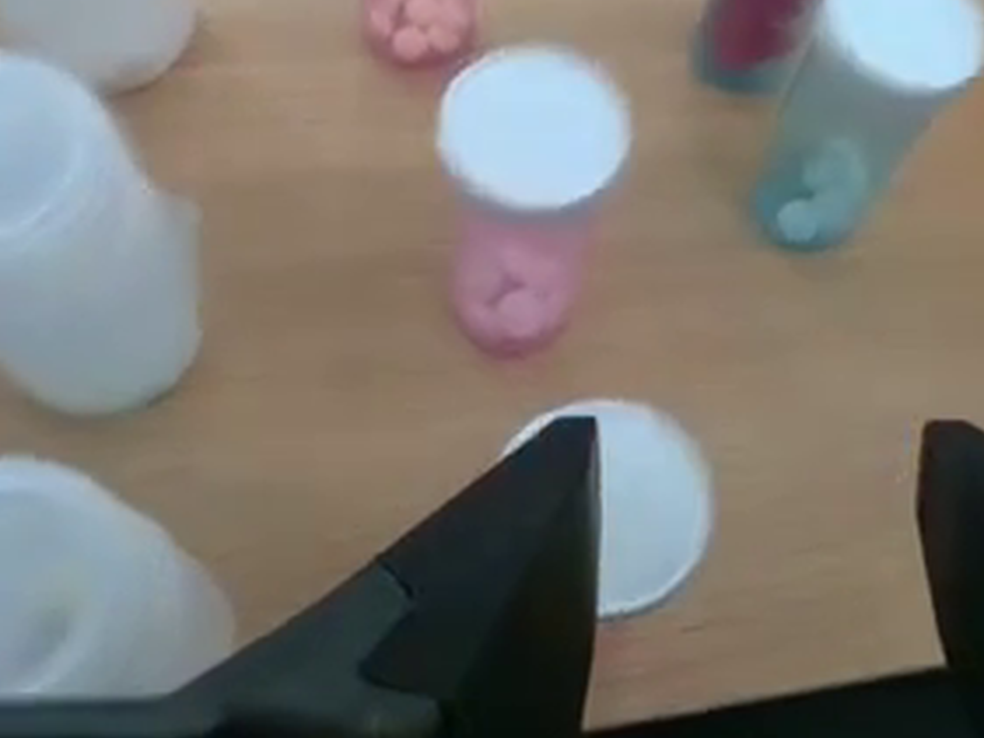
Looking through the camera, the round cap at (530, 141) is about 16 centimeters away.
